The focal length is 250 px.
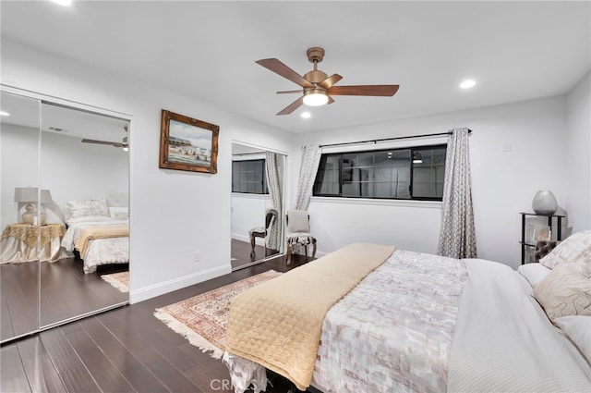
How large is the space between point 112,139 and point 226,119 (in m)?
1.49

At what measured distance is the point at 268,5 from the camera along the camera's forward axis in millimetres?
1614

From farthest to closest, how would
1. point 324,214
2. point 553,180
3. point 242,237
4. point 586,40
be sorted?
point 242,237
point 324,214
point 553,180
point 586,40

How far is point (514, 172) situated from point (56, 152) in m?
5.68

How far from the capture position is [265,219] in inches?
209

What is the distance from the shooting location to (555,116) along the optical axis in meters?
3.06

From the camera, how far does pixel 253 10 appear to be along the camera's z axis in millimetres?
1668

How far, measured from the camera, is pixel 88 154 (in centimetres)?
306

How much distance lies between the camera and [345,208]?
4.64 metres

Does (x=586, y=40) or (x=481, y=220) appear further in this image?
(x=481, y=220)

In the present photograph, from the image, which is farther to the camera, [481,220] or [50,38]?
[481,220]

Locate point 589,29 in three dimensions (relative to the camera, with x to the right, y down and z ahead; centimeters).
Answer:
(216, -123, 182)

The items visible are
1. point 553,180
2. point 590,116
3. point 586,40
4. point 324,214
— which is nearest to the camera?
point 586,40

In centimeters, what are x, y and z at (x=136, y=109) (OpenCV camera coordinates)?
(-180, -98, 279)

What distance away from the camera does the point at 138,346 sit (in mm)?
2043

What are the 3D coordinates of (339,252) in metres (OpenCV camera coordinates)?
(0.47, 0.61, 2.66)

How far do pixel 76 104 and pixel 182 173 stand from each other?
121cm

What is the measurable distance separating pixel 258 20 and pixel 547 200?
358 centimetres

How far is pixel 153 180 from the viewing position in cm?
294

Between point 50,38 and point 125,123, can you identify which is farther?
point 125,123

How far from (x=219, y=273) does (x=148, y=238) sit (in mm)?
1200

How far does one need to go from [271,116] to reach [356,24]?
2374mm

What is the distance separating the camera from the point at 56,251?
286 centimetres
